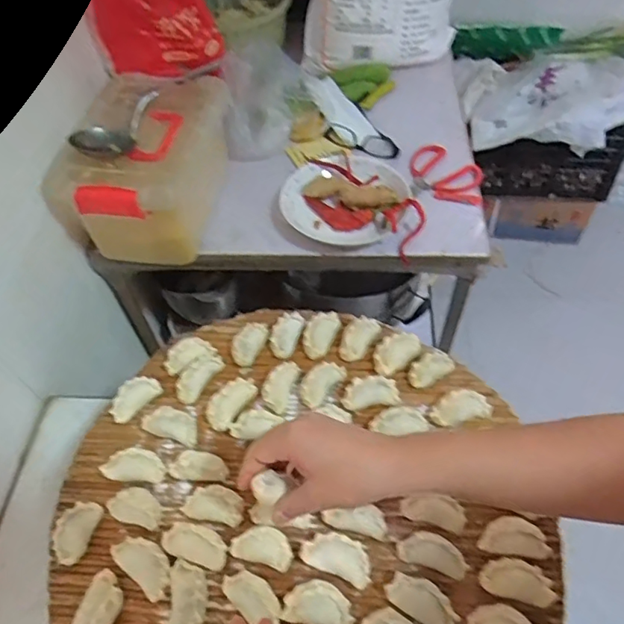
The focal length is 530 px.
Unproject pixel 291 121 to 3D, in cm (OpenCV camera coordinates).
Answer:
(-3.6, -32.9, 92.2)

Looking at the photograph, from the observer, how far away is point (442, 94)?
1.039 meters

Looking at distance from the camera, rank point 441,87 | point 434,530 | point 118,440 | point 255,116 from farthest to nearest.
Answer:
1. point 441,87
2. point 255,116
3. point 118,440
4. point 434,530

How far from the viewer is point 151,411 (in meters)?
0.566

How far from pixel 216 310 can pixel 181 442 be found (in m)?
0.517

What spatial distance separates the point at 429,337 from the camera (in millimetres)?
1163

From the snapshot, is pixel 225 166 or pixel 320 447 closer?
pixel 320 447

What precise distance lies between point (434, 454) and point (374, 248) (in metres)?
0.464

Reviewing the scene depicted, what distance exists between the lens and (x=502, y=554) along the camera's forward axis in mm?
462

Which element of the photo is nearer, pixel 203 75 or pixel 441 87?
pixel 203 75

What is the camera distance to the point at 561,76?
5.039ft

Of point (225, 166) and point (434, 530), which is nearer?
point (434, 530)

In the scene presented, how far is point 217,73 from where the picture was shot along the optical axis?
85.6 cm

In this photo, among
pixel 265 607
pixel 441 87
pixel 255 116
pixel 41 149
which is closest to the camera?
pixel 265 607

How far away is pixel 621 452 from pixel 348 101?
81.2 centimetres

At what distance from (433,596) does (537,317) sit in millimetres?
1661

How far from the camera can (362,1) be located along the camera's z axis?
98.1cm

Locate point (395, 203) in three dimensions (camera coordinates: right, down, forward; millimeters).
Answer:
(124, -161, 792)

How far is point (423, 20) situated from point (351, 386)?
0.816 meters

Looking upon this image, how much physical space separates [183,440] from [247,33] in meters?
0.837

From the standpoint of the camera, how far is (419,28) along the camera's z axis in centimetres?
103.9

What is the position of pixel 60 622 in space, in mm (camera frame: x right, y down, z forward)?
(-215, 265, 457)

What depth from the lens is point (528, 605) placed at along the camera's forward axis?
1.446 ft
